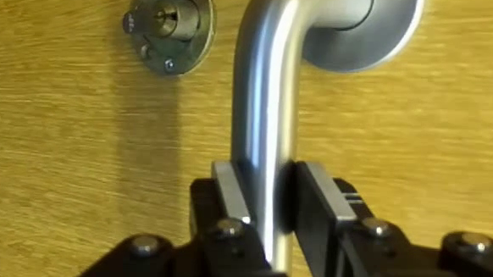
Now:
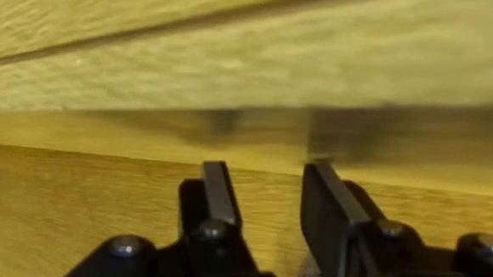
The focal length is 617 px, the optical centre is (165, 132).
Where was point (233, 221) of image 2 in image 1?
on the gripper
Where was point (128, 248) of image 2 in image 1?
on the gripper
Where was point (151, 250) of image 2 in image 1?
on the gripper
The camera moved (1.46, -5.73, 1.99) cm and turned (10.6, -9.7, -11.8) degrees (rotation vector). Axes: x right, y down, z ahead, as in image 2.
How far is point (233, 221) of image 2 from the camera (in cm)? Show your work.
Match in image 1: it moves with the camera, so can't triangulate
Depth ≈ 13.4 cm
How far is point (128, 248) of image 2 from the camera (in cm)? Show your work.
Match in image 1: it moves with the camera, so can't triangulate
Depth ≈ 11.8 cm
